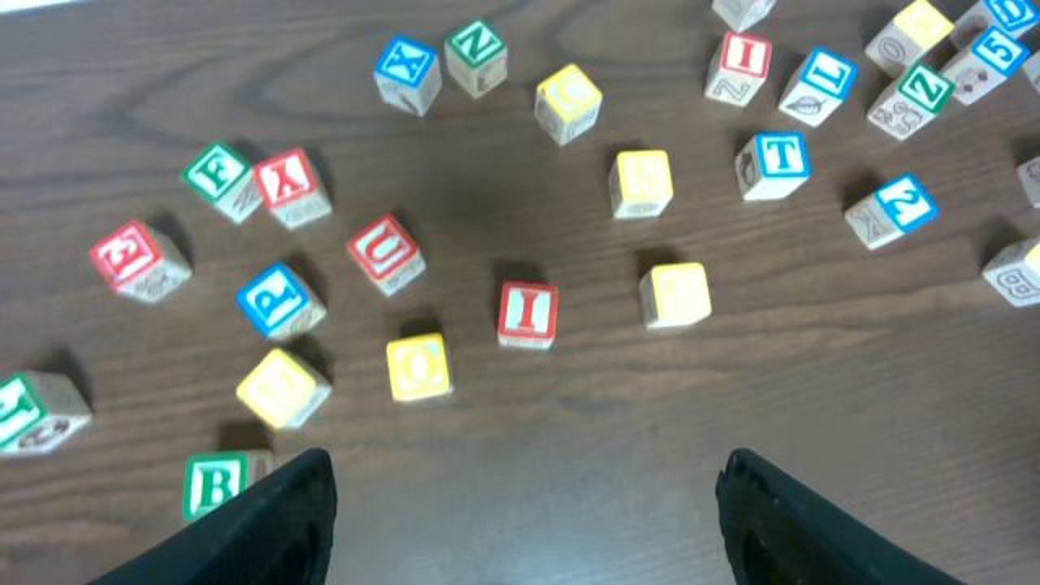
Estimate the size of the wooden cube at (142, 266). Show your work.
True size: about 4.3 cm
Opposite edges: (117, 231), (164, 297)
Size in the image = sqrt((164 - 117)^2 + (297 - 231)^2) = 81 px
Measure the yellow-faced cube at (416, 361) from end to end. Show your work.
True size: about 3.3 cm
Opposite edges: (413, 337), (423, 399)
Size in the image = sqrt((423 - 413)^2 + (399 - 337)^2) = 63 px
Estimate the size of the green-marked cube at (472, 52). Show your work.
True size: about 4.0 cm
Opposite edges: (454, 34), (501, 81)
Size in the image = sqrt((501 - 454)^2 + (81 - 34)^2) = 66 px
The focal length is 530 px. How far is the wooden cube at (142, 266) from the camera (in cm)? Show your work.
Distance from the camera = focal length * true size / size in the image = 530 * 4.3 / 81 = 28.1 cm
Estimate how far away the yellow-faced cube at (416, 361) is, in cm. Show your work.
Distance from the camera = focal length * true size / size in the image = 530 * 3.3 / 63 = 27.8 cm
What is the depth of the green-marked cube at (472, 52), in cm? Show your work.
Distance from the camera = focal length * true size / size in the image = 530 * 4.0 / 66 = 32.1 cm
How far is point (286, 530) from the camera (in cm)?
8.2
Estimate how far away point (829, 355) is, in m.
0.316
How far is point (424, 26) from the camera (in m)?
0.364
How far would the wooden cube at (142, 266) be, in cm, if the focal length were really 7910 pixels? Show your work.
Distance from the camera = focal length * true size / size in the image = 7910 * 4.3 / 81 = 419.9 cm
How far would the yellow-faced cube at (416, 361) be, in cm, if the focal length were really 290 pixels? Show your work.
Distance from the camera = focal length * true size / size in the image = 290 * 3.3 / 63 = 15.2 cm
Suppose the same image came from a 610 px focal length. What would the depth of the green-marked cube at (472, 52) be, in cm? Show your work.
Distance from the camera = focal length * true size / size in the image = 610 * 4.0 / 66 = 37.0 cm
